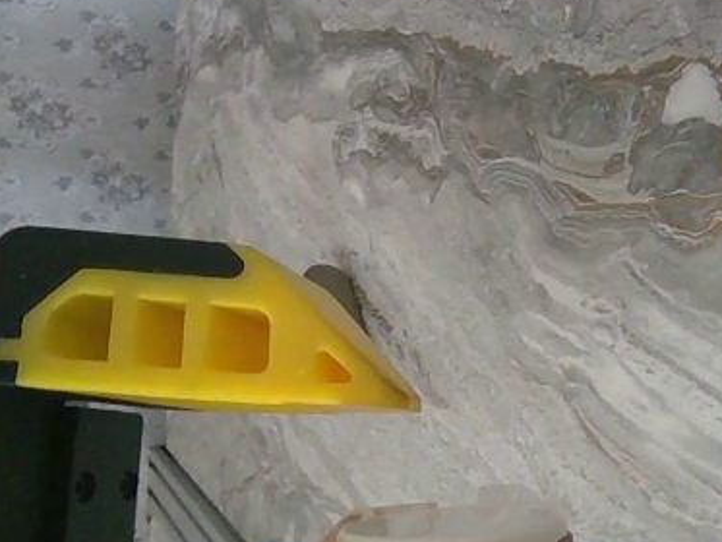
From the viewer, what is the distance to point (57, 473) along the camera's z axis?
160 millimetres

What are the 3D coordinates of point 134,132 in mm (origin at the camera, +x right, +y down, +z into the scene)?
(-202, -123, 708)

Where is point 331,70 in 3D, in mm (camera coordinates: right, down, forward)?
(-15, -106, 411)

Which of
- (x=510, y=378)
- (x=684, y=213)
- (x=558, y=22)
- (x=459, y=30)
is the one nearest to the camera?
(x=684, y=213)

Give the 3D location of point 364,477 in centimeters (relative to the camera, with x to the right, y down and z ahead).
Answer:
(0.2, 10.5, 38.3)

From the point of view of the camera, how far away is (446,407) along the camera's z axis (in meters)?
0.32

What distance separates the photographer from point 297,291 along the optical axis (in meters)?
0.13

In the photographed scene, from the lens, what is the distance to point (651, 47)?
0.23 metres

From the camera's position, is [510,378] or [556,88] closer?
[556,88]

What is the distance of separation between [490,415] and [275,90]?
268 mm

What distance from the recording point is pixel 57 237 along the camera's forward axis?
0.421 ft

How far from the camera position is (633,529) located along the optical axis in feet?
0.76

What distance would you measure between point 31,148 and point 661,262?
589mm

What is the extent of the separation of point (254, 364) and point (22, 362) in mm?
36

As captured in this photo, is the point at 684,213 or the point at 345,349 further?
the point at 684,213

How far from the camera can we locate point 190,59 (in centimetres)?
62.7

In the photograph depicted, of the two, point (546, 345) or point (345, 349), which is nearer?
point (345, 349)

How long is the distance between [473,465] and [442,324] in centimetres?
6.1

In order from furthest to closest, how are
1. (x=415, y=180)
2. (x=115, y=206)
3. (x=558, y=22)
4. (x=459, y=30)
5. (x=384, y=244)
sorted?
(x=115, y=206)
(x=384, y=244)
(x=415, y=180)
(x=459, y=30)
(x=558, y=22)

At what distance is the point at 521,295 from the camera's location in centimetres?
27.9

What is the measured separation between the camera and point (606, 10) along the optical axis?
243 millimetres

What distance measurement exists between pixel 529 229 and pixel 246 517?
347 mm

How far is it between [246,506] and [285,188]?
0.23 m
